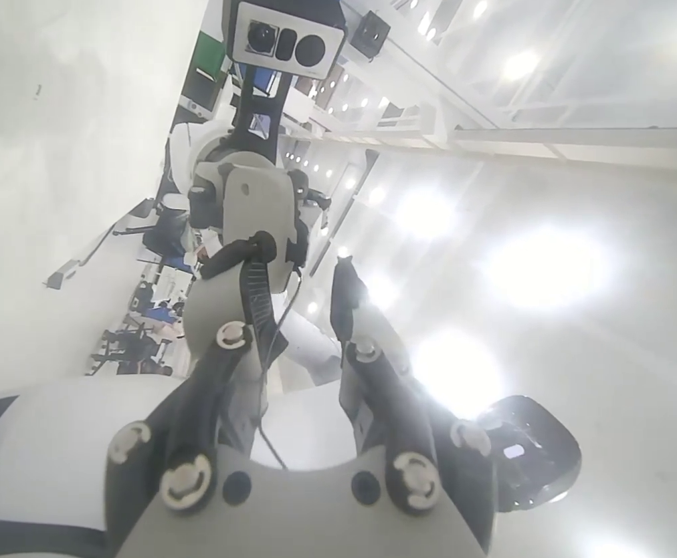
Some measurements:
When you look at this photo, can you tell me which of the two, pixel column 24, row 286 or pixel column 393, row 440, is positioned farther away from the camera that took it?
Pixel column 24, row 286.
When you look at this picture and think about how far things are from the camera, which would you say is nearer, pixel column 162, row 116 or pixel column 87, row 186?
Pixel column 87, row 186.
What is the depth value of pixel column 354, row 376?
8.8 centimetres.
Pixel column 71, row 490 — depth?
25.4 centimetres.
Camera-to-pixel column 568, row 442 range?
57.7 centimetres.
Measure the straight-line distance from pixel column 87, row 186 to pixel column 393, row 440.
44.1 centimetres.
